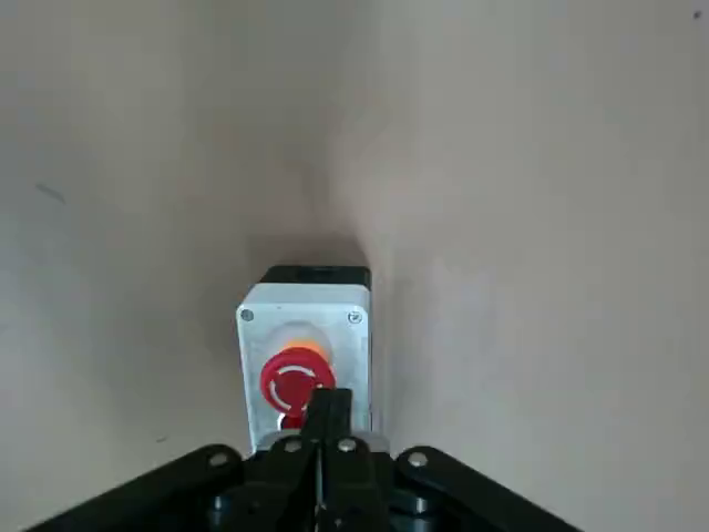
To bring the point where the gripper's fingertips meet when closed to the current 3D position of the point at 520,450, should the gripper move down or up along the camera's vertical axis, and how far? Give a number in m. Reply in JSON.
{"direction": "down", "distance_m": 0.086}

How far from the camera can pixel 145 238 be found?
0.946ft

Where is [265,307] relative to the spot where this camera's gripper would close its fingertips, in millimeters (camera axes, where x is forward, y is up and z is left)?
(70, 32, 40)

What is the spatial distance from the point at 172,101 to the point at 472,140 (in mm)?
182

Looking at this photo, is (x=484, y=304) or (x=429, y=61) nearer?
(x=429, y=61)

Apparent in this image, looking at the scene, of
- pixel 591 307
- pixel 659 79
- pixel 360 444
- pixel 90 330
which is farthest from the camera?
pixel 90 330

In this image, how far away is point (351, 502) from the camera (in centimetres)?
8.2

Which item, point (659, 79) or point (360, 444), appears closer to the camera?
point (360, 444)

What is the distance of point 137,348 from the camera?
31.8cm

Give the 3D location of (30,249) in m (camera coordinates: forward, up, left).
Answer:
(0.296, 0.015, 0.227)

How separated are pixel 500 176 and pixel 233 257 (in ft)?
0.59

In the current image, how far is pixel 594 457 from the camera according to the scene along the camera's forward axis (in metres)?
0.32

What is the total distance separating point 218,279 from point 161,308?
0.05 m

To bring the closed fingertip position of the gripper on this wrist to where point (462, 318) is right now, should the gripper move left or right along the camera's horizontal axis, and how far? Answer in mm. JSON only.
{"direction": "right", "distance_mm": 81}

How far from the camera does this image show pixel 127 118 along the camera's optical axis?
0.861 feet

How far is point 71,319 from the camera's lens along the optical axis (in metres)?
0.31

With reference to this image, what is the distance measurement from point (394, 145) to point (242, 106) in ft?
0.31

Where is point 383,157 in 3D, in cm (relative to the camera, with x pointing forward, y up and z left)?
(26.1, 6.9, -1.7)

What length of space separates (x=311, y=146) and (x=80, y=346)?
9.11 inches

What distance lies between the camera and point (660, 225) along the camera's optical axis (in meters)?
0.26

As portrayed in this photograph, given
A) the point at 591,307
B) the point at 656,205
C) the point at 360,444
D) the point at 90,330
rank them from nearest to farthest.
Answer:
the point at 360,444, the point at 656,205, the point at 591,307, the point at 90,330

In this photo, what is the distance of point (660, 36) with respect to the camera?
0.23 meters

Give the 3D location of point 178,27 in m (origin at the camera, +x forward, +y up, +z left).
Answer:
(0.244, 0.140, 0.102)

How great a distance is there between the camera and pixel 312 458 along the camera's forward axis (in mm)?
114

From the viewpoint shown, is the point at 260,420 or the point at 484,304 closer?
the point at 260,420

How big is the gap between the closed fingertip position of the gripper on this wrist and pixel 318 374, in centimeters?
6.2

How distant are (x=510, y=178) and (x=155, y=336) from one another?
0.27 meters
